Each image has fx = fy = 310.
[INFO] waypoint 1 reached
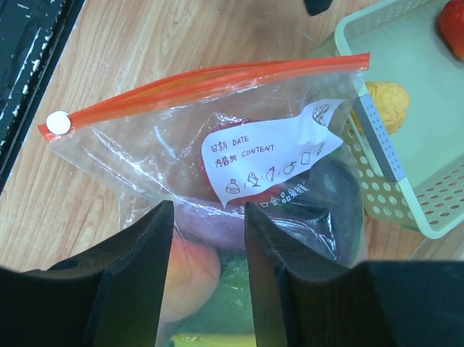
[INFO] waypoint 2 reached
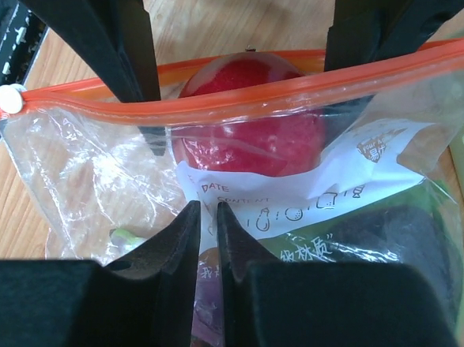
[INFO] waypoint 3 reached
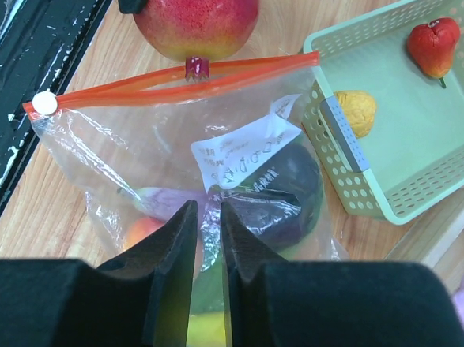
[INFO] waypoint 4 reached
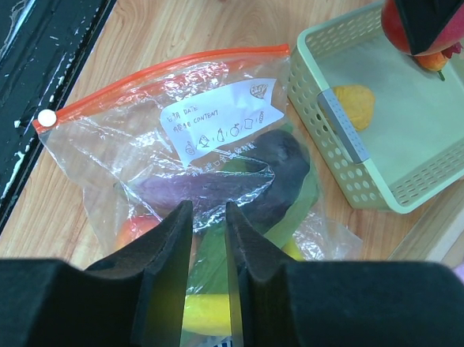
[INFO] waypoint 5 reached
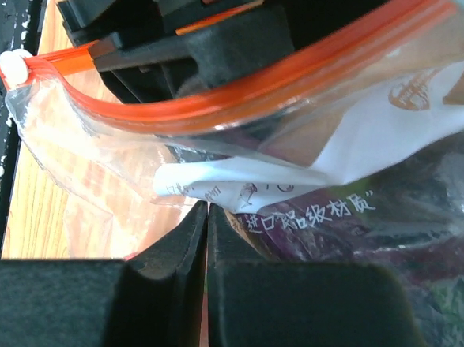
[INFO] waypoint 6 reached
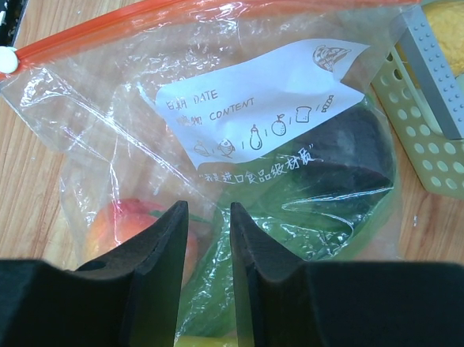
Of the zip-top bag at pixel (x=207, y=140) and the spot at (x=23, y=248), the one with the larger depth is the spot at (x=23, y=248).
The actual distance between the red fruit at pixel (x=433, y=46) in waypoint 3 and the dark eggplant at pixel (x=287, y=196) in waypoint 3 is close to 12.3 in.
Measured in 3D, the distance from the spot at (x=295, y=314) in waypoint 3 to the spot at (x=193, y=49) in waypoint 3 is 6.5 in.
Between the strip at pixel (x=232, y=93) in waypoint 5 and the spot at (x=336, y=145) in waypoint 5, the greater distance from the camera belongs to the spot at (x=336, y=145) in waypoint 5.
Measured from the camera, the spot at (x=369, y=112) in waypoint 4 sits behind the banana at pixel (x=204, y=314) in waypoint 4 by 4.0 in.
